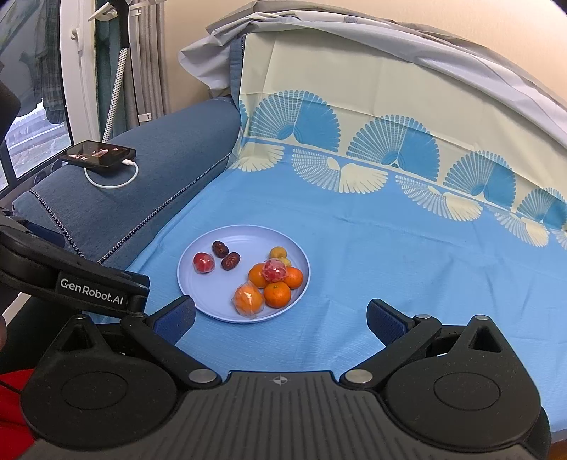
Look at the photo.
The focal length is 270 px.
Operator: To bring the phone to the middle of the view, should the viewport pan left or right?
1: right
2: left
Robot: 2: left
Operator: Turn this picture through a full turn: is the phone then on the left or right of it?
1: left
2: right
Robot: 1: left
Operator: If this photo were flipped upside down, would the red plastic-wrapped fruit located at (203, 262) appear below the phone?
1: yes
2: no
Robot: 2: no
